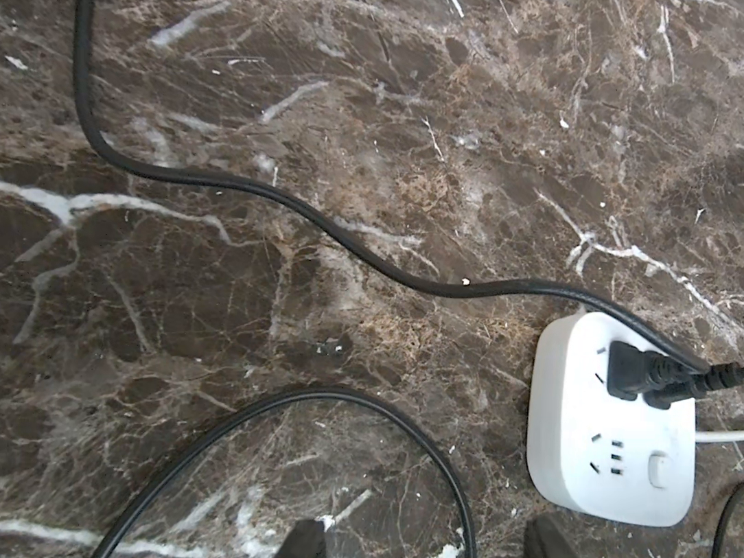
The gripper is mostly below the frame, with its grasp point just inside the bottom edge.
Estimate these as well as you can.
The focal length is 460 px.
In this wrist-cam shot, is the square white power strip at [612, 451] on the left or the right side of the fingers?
Right.
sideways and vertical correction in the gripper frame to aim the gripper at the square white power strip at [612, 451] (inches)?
Right by 3.8 in, then down by 3.5 in.
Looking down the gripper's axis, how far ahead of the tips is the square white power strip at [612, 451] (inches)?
4.4 in.
